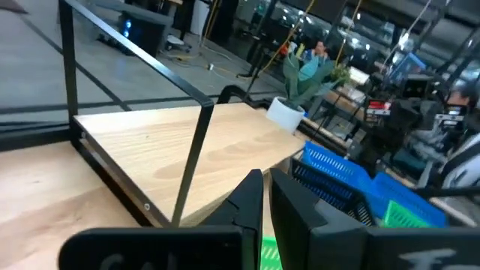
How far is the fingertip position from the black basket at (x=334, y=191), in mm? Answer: That's about 401 millimetres.
